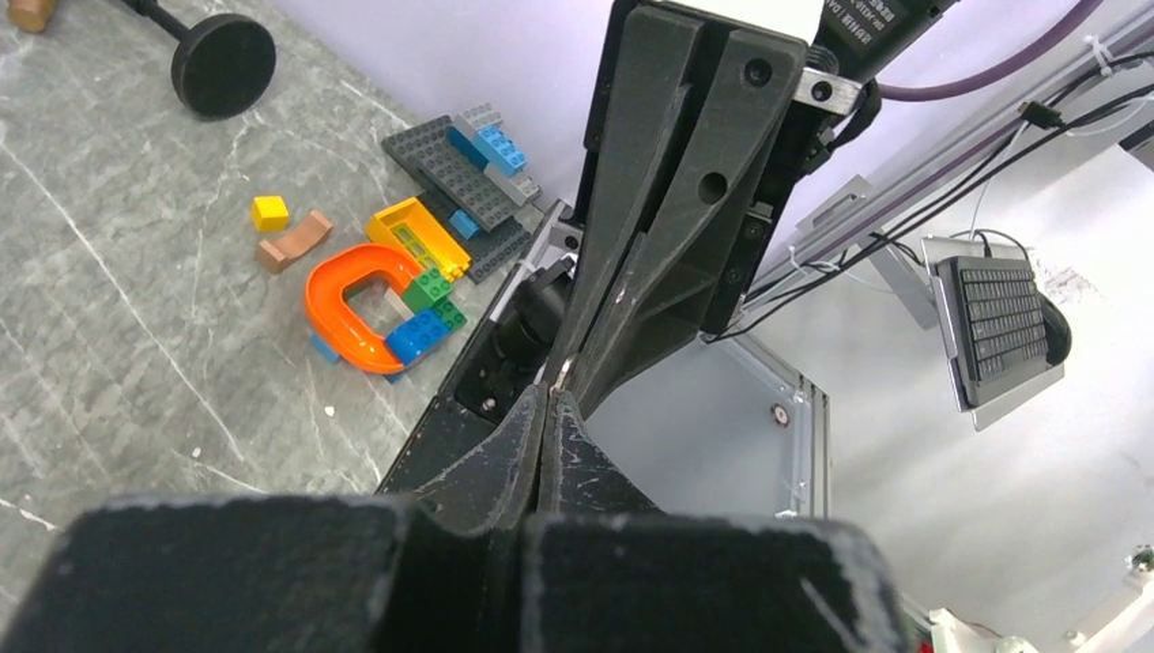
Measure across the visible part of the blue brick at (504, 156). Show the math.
Physical size ~ 6.6 cm
Edge pixels: (481, 131), (518, 171)
Size in pixels = sqrt((518 - 481)**2 + (171 - 131)**2) = 54 px
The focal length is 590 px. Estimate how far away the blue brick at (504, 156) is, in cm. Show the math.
Depth = focal length * physical size / size in pixels = 590 * 6.6 / 54 = 72.1 cm
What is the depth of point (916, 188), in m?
0.688
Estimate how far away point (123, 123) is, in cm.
54.8
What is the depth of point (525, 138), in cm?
81.9
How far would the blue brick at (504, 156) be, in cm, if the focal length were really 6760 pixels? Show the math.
Depth = focal length * physical size / size in pixels = 6760 * 6.6 / 54 = 826.2 cm
